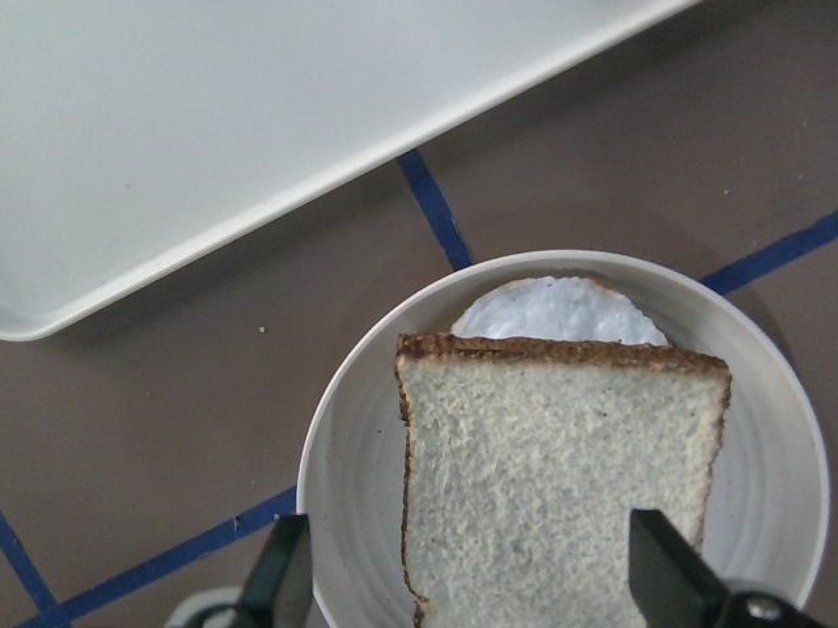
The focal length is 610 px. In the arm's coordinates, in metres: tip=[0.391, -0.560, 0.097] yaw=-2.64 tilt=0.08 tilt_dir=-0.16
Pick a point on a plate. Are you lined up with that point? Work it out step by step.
Plate: at (766, 523)
Spot straight below the gripper: (466, 470)
Error right in the picture ≈ 0.118 m
Error up in the picture ≈ -0.033 m
Picture right, in the arm's axes = (cos(yaw), sin(yaw)) = (cos(-2.64), sin(-2.64)) = (-0.877, -0.481)
Picture up, in the arm's axes = (-sin(yaw), cos(yaw)) = (0.481, -0.877)
Move = error right × picture right + error up × picture up = 0.118 × (-0.877, -0.481) + (-0.033) × (0.481, -0.877) = (-0.119, -0.028) m
Goal = tip + move = (0.391, -0.560) + (-0.119, -0.028) = (0.272, -0.588) m
Distance to move = √((-0.119)² + (-0.028)²) = 0.122 m
Lined up (within 0.02 m)? 0.122 ≥ 0.02, so no
